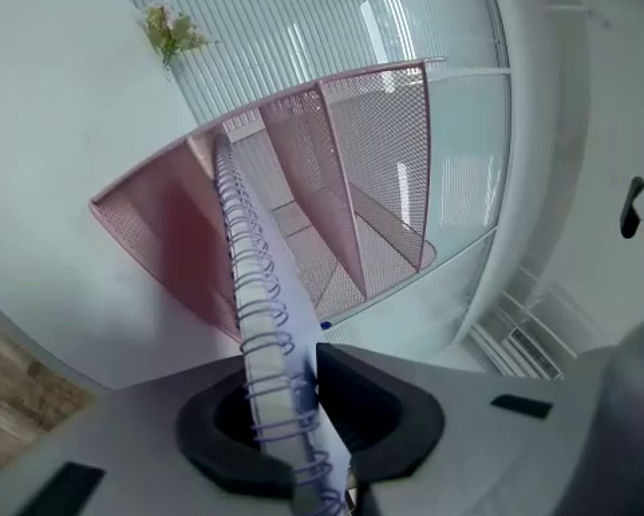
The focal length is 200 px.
Tell me how far it is between pixel 133,279 and pixel 372,231. (Unit: centimeters)

Measured point to point, pixel 133,279 and pixel 372,231 are 31.0 cm apart.

Is it more than 20 cm from the camera to the organizer at 336,164? Reply YES or NO. Don't guess: give unknown if it isn't shown.

NO

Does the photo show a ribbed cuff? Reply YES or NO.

NO

Need depth of pixel 409,136 from the camera. (Unit: centimeters)

The range from the camera to pixel 409,136 is 15.4 cm.

